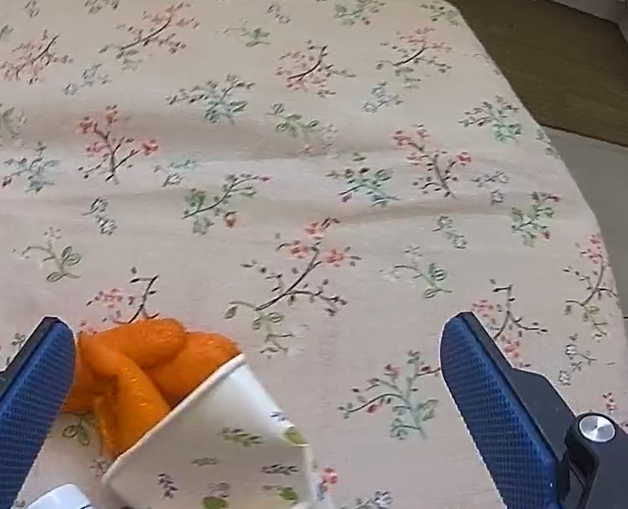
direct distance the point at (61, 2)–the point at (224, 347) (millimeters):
313
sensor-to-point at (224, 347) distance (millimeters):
234
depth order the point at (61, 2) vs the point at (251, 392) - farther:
point at (61, 2)
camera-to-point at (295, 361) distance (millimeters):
255
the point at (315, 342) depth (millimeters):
261
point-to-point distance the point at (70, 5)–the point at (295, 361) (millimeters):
321
